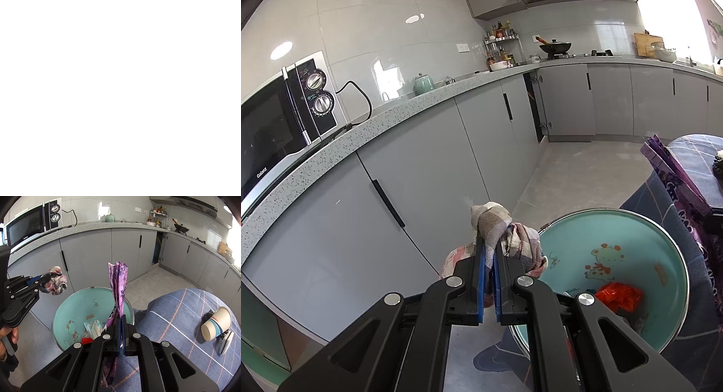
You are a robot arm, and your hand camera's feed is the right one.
- Distance of the crumpled checked cloth at <512, 234> from the lens?
- Somewhere near 12.9 cm.
- Distance of the point at <370, 44> from the lens?
- Somewhere near 75.0 cm.
- Distance of the point at <639, 100> from the lens?
- Somewhere near 111.1 cm.
